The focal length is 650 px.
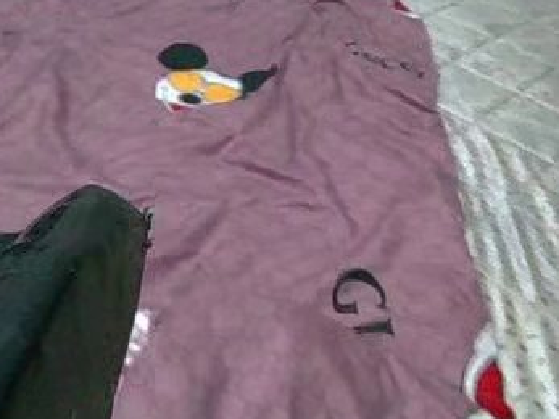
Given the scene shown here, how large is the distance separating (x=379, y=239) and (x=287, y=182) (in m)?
0.103

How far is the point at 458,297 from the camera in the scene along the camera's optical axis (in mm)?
504

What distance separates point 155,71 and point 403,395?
1.501 ft

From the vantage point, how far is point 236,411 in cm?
36.2

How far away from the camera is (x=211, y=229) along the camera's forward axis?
21.54 inches

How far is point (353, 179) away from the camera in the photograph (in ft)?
1.960

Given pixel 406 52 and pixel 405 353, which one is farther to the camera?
pixel 406 52

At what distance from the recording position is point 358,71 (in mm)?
745

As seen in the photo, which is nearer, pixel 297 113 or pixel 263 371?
pixel 263 371

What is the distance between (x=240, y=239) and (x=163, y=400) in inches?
8.21

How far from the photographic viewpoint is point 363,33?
813mm

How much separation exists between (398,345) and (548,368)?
0.127m

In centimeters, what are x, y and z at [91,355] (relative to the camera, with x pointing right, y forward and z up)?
(-2.2, 7.9, -1.7)

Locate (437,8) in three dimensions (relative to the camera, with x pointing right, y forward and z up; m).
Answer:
(0.224, 0.921, 0.285)

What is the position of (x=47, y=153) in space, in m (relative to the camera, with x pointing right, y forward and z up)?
(-0.214, 0.616, 0.051)

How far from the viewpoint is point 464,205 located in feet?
2.051

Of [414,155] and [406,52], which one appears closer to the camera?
[414,155]

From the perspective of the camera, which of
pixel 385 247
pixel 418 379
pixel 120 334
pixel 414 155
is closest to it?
pixel 120 334

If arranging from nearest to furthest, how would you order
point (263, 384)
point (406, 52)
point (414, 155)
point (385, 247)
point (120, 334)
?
point (120, 334) → point (263, 384) → point (385, 247) → point (414, 155) → point (406, 52)

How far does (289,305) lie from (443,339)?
0.126 meters

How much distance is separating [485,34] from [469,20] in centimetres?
4.2

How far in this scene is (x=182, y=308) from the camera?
39.7 cm

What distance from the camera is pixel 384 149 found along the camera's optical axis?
0.634 m
